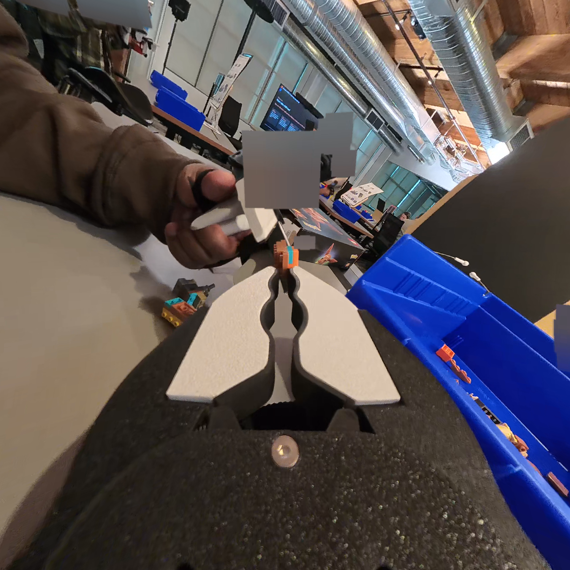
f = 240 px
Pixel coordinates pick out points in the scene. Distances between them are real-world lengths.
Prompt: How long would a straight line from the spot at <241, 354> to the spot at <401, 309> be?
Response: ~237 mm

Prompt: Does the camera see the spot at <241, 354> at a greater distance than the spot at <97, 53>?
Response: no

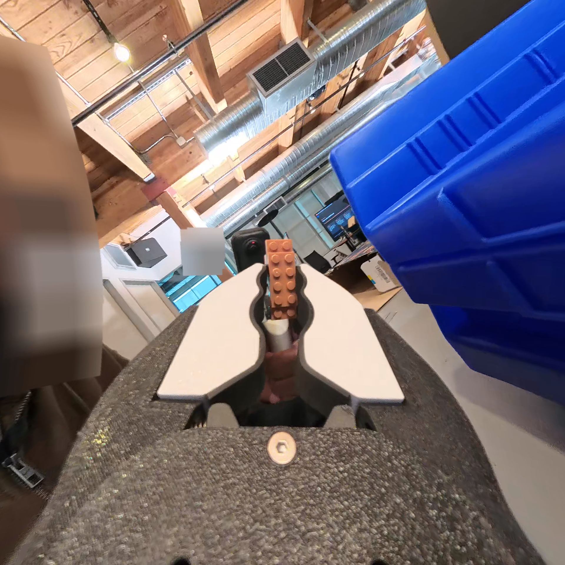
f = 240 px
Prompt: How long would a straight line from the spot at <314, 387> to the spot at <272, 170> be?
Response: ~5399 mm

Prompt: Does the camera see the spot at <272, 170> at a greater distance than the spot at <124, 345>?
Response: yes

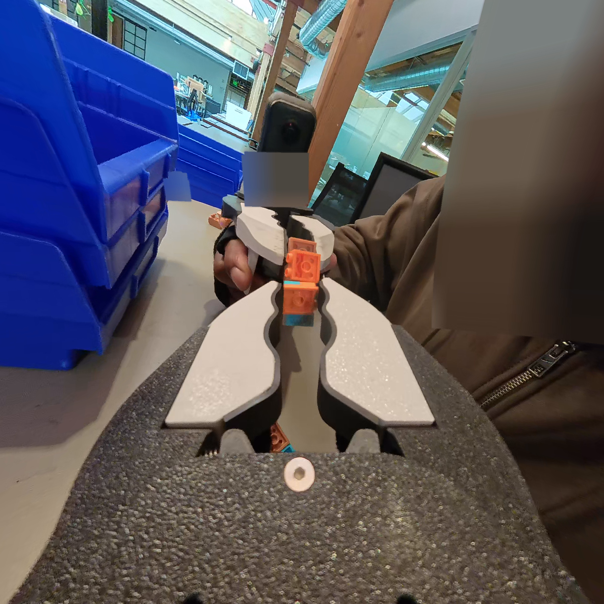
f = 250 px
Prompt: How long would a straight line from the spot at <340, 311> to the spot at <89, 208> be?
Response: ~116 mm

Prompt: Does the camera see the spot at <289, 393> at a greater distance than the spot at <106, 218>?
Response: yes

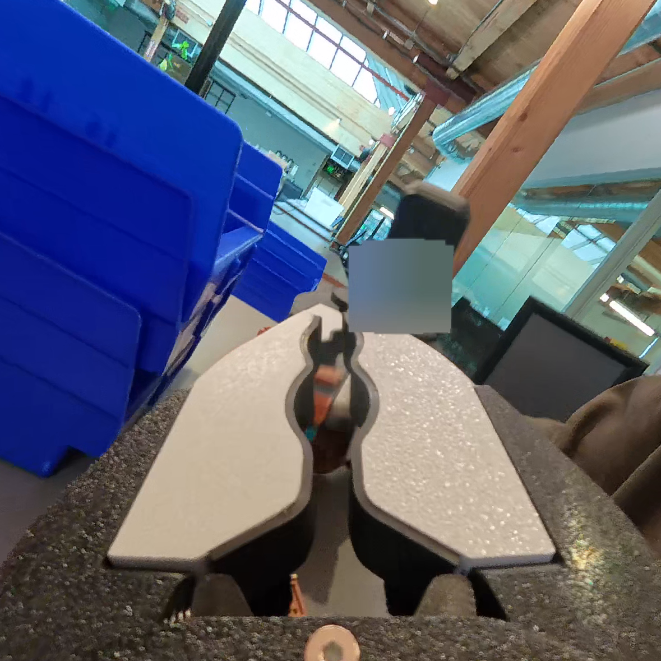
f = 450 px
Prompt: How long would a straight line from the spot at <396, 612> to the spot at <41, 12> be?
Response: ~319 mm

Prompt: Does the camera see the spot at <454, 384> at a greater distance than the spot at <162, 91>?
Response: no

